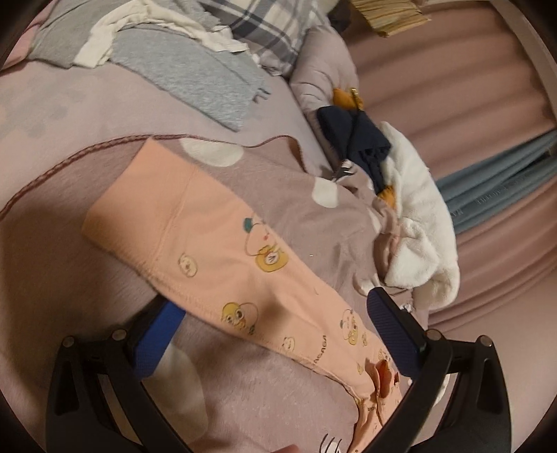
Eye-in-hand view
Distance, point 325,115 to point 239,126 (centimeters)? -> Best guess: 31.8 centimetres.
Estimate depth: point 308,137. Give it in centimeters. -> Approximately 42.1 centimetres.
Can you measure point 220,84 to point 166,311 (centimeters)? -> About 21.4 centimetres apart.
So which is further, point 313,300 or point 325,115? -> Point 325,115, it's more distant.
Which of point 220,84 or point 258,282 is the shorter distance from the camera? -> Should be point 258,282.
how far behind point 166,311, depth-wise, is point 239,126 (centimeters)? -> Point 239,126 is farther by 11.4 centimetres.
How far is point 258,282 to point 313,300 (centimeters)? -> 6.9 centimetres
